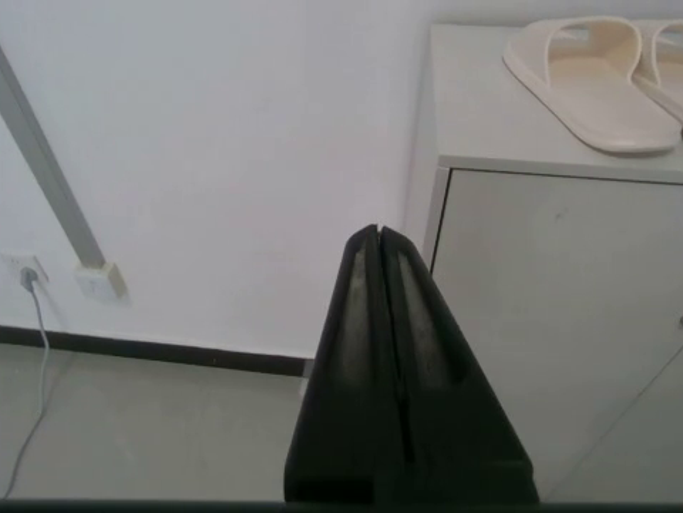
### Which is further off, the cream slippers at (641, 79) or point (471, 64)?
Point (471, 64).

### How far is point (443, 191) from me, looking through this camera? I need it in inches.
11.0 in.

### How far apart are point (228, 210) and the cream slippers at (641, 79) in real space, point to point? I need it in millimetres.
487 mm.

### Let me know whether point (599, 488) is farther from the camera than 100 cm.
No.

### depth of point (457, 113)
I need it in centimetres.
29.5 cm.

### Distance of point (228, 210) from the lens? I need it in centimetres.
63.8 cm.

